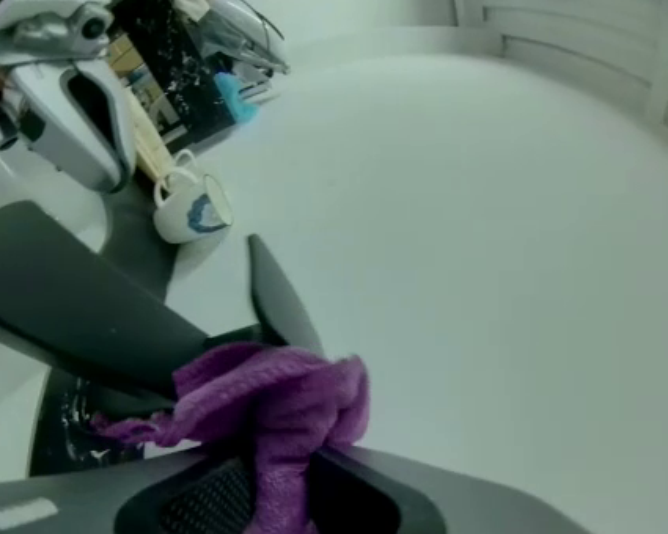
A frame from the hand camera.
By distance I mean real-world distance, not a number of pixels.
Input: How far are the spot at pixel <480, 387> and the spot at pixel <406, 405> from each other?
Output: 5.6cm
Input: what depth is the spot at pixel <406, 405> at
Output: 14.7cm
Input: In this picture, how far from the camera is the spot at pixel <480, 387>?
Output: 14.8cm
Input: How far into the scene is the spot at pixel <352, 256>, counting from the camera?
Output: 24.7cm
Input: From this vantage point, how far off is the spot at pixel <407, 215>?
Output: 27.7cm
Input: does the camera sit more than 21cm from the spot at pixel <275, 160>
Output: Yes
